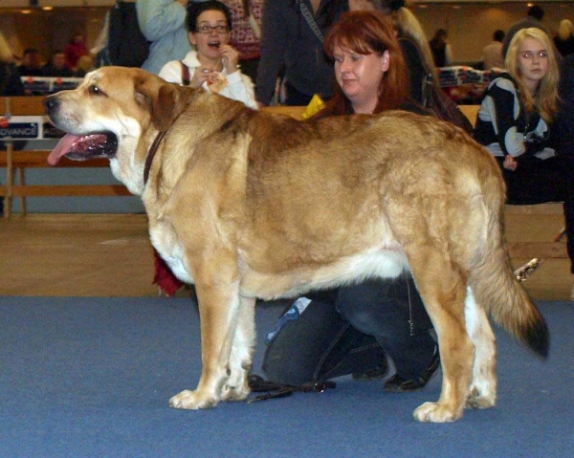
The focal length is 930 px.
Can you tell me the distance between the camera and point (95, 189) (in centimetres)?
1225

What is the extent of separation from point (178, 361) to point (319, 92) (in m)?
2.43

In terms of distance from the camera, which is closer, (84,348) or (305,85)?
(84,348)

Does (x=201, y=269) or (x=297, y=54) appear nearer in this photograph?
(x=201, y=269)

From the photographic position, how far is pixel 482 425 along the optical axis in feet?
12.1

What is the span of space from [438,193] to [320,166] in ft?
1.76

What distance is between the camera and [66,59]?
17.8m

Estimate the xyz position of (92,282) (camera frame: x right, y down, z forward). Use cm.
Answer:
(-163, 45, 777)

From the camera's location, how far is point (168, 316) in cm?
627

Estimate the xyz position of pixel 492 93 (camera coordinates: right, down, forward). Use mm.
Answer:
(1495, -990, 6746)

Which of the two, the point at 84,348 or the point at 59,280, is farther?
the point at 59,280

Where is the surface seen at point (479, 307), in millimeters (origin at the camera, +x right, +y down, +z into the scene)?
(846, 344, 4062)

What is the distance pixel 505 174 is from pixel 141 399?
12.0ft

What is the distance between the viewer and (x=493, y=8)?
23.1 meters

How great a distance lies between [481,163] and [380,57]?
2.86 feet

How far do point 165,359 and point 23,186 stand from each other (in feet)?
26.3

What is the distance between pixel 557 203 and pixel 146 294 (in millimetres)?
3218

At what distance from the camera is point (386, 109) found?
14.3 ft

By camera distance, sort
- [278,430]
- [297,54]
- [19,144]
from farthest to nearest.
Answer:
[19,144]
[297,54]
[278,430]

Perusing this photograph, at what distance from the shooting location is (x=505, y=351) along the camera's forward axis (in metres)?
5.18

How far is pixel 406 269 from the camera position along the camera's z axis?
3.87 m

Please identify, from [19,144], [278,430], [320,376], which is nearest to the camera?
[278,430]

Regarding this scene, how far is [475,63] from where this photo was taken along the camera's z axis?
74.3ft
